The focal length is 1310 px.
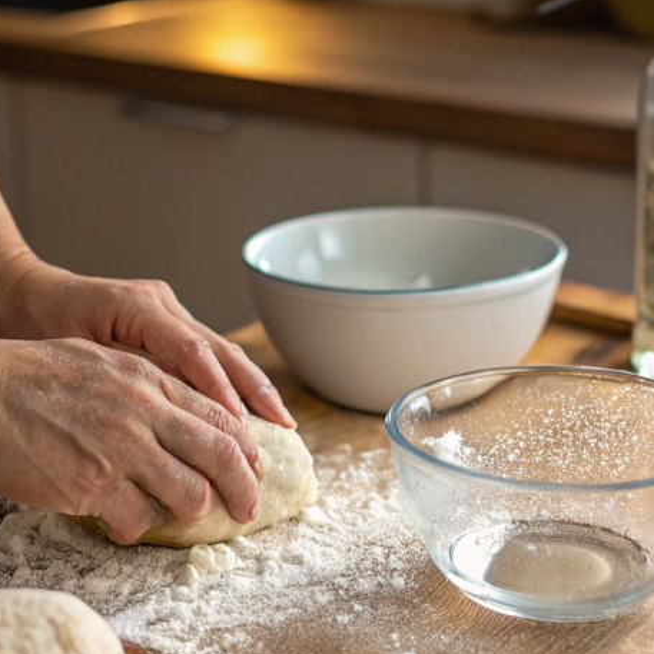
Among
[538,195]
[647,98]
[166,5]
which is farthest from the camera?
[166,5]

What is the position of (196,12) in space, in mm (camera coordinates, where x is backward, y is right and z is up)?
(-2450, -243, 587)

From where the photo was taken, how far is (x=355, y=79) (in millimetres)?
1931

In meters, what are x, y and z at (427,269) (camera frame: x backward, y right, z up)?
(-1.20, 0.09, 0.05)

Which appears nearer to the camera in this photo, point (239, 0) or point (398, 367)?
point (398, 367)

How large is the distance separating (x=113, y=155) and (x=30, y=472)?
4.70ft

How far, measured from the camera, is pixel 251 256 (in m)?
1.11

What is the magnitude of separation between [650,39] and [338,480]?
1.47 m

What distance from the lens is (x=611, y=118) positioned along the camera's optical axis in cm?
172

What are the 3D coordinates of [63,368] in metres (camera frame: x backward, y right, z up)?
(-0.82, -0.17, -0.03)

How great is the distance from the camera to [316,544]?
2.78ft

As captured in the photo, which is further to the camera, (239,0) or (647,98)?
(239,0)

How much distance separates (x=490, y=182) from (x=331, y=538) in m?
1.05

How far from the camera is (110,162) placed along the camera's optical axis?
2174 mm

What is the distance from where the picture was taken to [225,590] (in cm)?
79

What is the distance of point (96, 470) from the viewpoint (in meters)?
0.80

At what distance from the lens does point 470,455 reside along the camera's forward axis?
2.88 ft

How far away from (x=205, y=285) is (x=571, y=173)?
0.66 meters

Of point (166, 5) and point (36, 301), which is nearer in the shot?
point (36, 301)

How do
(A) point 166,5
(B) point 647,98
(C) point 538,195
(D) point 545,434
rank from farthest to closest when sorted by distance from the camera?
(A) point 166,5 > (C) point 538,195 > (B) point 647,98 > (D) point 545,434

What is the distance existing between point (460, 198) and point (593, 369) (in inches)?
38.2

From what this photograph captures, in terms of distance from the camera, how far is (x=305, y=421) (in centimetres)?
104

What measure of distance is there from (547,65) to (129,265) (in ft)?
2.50
